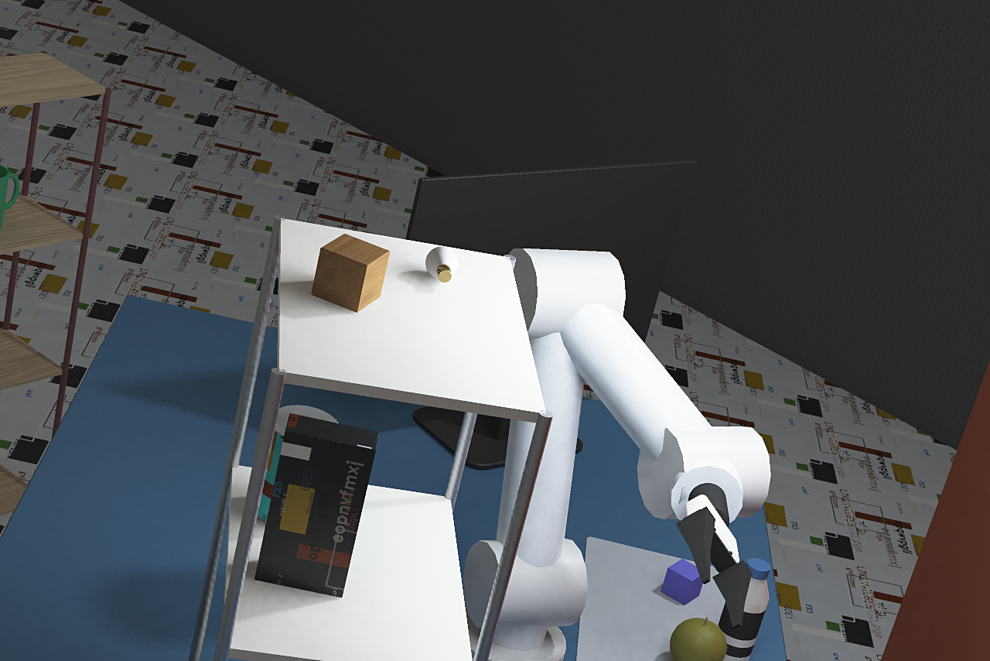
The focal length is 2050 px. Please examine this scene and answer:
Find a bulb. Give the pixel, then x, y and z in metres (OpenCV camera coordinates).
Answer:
[442,263], at (-0.051, -0.065, 1.993)

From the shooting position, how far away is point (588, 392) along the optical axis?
491.1cm

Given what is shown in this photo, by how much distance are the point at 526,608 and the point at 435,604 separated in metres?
0.41

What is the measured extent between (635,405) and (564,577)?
241 mm

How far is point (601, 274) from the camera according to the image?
237.5 cm

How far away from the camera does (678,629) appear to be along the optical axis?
2.56 m

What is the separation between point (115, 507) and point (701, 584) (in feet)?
2.55

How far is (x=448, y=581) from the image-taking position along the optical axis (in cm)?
206.9

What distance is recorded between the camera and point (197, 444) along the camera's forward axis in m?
2.81

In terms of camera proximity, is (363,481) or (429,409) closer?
(363,481)

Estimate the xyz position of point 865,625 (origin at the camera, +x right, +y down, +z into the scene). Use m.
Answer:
(0.763, 0.607, 4.217)

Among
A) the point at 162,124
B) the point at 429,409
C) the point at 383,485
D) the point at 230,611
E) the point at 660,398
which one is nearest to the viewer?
the point at 230,611

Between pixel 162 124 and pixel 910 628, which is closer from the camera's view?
pixel 910 628

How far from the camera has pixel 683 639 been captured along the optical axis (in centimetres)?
254.3

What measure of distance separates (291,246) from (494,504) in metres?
0.92

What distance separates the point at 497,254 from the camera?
285.4cm

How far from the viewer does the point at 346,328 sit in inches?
73.51

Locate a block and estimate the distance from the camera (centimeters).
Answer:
(350, 272), 189.1 centimeters

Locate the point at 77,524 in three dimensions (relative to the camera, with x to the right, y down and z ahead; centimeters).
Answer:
(-52.2, 24.2, 256.5)
